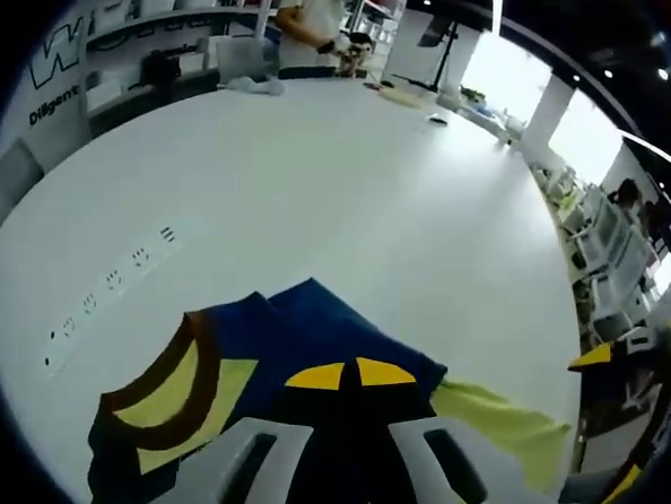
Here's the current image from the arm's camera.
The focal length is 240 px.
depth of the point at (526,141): 3.41m
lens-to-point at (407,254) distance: 0.27m
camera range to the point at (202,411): 0.12m
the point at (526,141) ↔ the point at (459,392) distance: 5.60m
